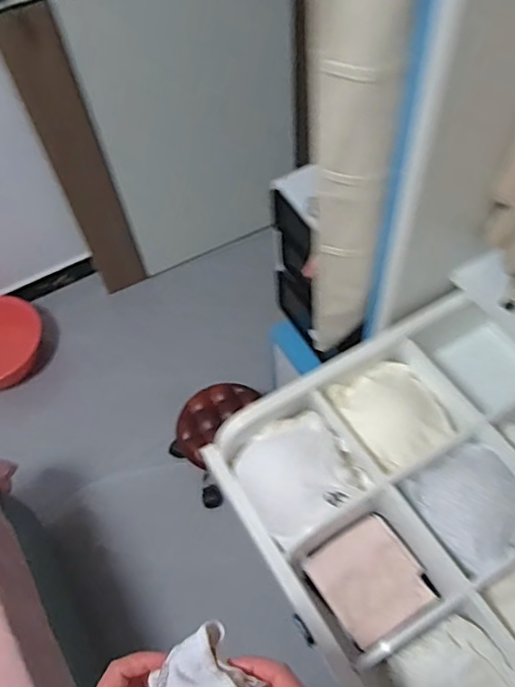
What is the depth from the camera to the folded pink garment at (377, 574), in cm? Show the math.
Opposite edges: (339, 534), (402, 624)
Actual size across the view ≈ 11.9 cm
Size in the image = √((402 - 339)² + (624 - 534)²) = 110 px
Focal length ≈ 540 px
Distance from the camera = focal length · actual size / size in the image = 540 · 11.9 / 110 = 58.4 cm
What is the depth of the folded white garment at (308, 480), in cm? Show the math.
Opposite edges: (252, 507), (339, 437)
Actual size across the view ≈ 12.8 cm
Size in the image = √((339 - 252)² + (507 - 437)²) = 112 px
Distance from the camera = focal length · actual size / size in the image = 540 · 12.8 / 112 = 61.7 cm
